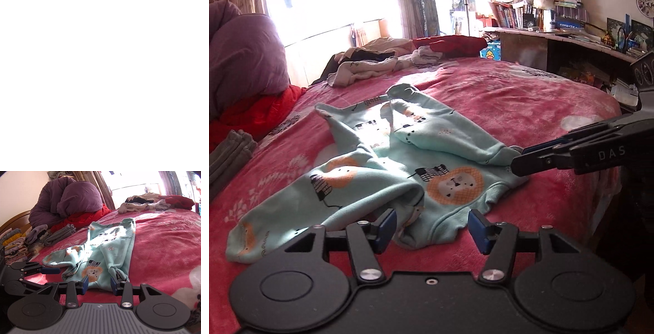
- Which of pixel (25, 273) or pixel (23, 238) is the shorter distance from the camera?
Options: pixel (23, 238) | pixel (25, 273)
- pixel (25, 273)
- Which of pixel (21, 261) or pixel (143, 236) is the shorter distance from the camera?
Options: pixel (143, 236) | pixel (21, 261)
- pixel (143, 236)
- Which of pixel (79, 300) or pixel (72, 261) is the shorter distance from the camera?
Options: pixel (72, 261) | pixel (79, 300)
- pixel (79, 300)
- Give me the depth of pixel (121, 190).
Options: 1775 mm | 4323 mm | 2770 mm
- 2770 mm
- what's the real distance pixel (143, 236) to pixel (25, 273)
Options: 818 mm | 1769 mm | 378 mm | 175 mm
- 378 mm
